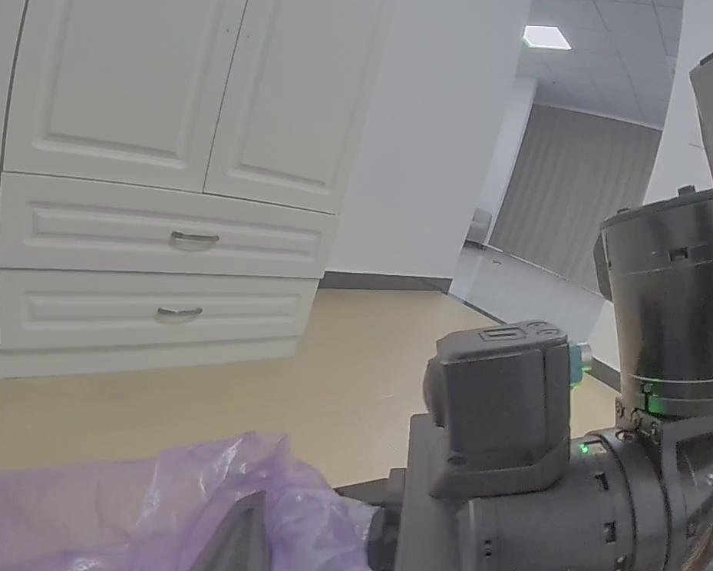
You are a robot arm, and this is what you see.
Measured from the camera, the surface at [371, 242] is 204.4 centimeters away.
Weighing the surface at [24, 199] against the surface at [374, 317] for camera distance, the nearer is the surface at [24, 199].
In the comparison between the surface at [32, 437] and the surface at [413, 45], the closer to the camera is the surface at [32, 437].
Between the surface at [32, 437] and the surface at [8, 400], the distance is 12.8 centimeters.
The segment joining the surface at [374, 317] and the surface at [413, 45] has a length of 126.1 centimeters.
